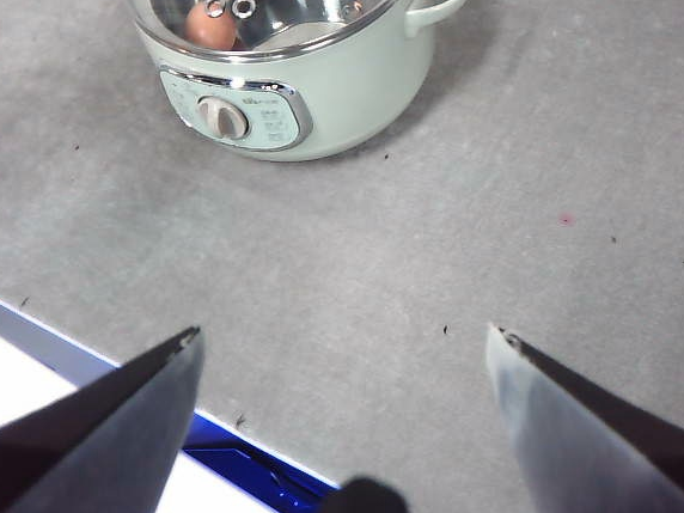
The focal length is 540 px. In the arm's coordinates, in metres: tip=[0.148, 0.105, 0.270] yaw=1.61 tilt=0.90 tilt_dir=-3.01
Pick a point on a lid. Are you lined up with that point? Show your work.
Lid: at (220, 5)
Spot straight below the gripper: (392, 469)
Gap right in the picture: about -0.139 m
Gap up in the picture: about 0.366 m
Picture right, in the arm's axes = (cos(yaw), sin(yaw)) = (cos(1.61), sin(1.61)) = (-0.039, 0.999)
Picture up, in the arm's axes = (-sin(yaw), cos(yaw)) = (-0.999, -0.039)
Move = gap right * picture right + gap up * picture up = -0.139 * (-0.039, 0.999) + 0.366 * (-0.999, -0.039) = (-0.360, -0.153) m
Target = tip + move = (0.148, 0.105) + (-0.360, -0.153) = (-0.212, -0.048) m
Distance to move = sqrt((-0.360)^2 + (-0.153)^2) = 0.391 m
Lined up (within 0.02 m)? 0.391 >= 0.02, so no
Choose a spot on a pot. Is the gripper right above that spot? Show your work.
Pot: at (289, 53)
Spot straight below the gripper: (392, 469)
Gap right in the picture: about -0.058 m
Gap up in the picture: about 0.240 m
Picture right, in the arm's axes = (cos(yaw), sin(yaw)) = (cos(1.61), sin(1.61)) = (-0.039, 0.999)
Picture up, in the arm's axes = (-sin(yaw), cos(yaw)) = (-0.999, -0.039)
Move = gap right * picture right + gap up * picture up = -0.058 * (-0.039, 0.999) + 0.240 * (-0.999, -0.039) = (-0.237, -0.067) m
Target = tip + move = (0.148, 0.105) + (-0.237, -0.067) = (-0.089, 0.038) m
Distance to move = sqrt((-0.237)^2 + (-0.067)^2) = 0.246 m
Lined up (within 0.02 m)? 0.246 >= 0.02, so no
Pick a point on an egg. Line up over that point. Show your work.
Egg: at (207, 31)
Spot straight below the gripper: (392, 469)
Gap right in the picture: about -0.146 m
Gap up in the picture: about 0.333 m
Picture right, in the arm's axes = (cos(yaw), sin(yaw)) = (cos(1.61), sin(1.61)) = (-0.039, 0.999)
Picture up, in the arm's axes = (-sin(yaw), cos(yaw)) = (-0.999, -0.039)
Move = gap right * picture right + gap up * picture up = -0.146 * (-0.039, 0.999) + 0.333 * (-0.999, -0.039) = (-0.327, -0.159) m
Target = tip + move = (0.148, 0.105) + (-0.327, -0.159) = (-0.179, -0.054) m
Distance to move = sqrt((-0.327)^2 + (-0.159)^2) = 0.364 m
Lined up before moving (within 0.02 m)? 0.364 >= 0.02, so no
